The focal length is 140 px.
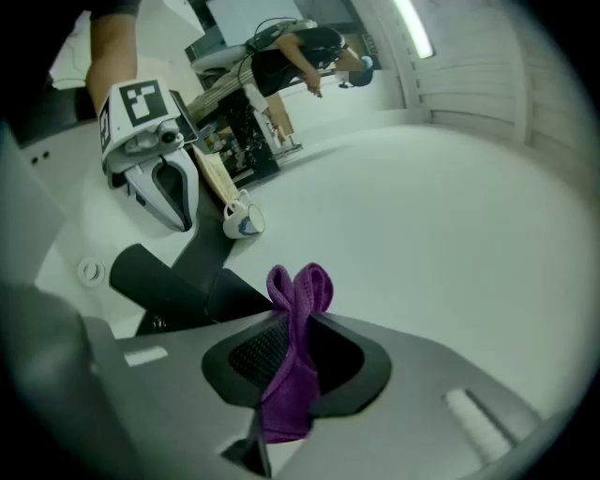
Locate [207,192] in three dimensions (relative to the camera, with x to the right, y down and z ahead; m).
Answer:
(-0.249, -0.123, 0.328)

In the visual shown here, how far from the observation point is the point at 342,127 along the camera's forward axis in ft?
4.730

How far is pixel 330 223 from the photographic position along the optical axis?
0.300 m

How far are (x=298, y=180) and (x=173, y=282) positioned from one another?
55.1 cm

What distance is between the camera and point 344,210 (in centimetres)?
31.6

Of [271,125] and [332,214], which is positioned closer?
[332,214]

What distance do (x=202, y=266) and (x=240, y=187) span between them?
2.570ft

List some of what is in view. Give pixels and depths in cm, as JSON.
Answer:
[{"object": "cloth", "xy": [298, 349], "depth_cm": 9.4}]

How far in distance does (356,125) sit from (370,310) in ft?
6.724

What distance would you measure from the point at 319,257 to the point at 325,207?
15.7 cm

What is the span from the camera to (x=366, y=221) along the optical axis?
266 mm

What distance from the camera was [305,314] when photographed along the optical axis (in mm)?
103

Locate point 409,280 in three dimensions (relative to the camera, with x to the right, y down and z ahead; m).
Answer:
(0.143, 0.056, 0.157)

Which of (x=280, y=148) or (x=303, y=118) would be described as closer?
(x=280, y=148)

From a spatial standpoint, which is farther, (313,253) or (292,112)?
(292,112)

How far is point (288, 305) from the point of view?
0.109 m

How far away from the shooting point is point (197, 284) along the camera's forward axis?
233 millimetres

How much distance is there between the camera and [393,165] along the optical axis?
1.361 feet
